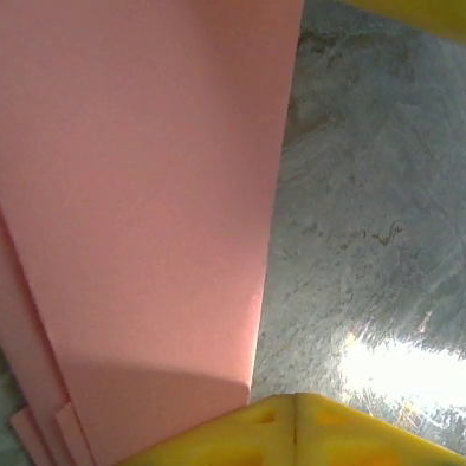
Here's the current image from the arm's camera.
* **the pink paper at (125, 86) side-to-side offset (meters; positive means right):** -0.02
